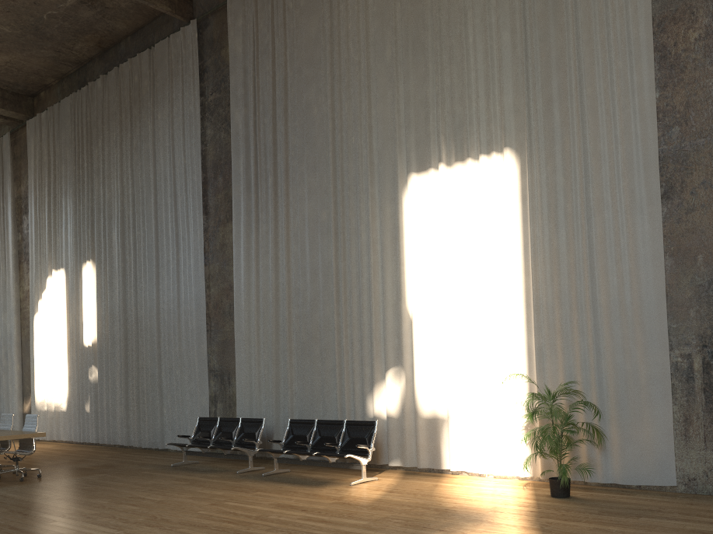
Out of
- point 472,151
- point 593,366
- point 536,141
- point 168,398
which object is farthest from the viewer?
point 168,398

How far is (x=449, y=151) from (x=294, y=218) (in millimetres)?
3201

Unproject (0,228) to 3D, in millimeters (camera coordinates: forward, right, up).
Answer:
(20053, -10184, 1076)

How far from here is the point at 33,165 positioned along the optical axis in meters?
18.9

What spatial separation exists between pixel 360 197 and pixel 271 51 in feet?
11.7

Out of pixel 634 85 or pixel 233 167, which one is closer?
pixel 634 85

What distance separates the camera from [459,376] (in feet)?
31.2

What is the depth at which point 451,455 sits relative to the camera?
367 inches

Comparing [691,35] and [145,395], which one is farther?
[145,395]

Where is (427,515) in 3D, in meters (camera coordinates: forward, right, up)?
(6.78, 0.73, -2.56)

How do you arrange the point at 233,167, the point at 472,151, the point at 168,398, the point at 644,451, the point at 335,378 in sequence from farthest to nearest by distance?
the point at 168,398 > the point at 233,167 > the point at 335,378 > the point at 472,151 > the point at 644,451

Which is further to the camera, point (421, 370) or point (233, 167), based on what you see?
point (233, 167)

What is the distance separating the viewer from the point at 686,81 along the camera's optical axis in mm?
8093

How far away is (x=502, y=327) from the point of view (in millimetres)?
9092

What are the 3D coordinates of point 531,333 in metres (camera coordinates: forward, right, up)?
(8.84, 2.28, -0.87)

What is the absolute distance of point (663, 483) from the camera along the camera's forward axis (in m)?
7.51

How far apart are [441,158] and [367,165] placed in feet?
4.62

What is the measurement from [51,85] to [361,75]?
11.2 m

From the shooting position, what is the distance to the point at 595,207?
8478 mm

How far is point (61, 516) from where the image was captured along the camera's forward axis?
293 inches

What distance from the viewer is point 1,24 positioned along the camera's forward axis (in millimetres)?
15800

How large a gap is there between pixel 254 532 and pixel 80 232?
12594mm

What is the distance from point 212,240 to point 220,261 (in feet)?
1.65
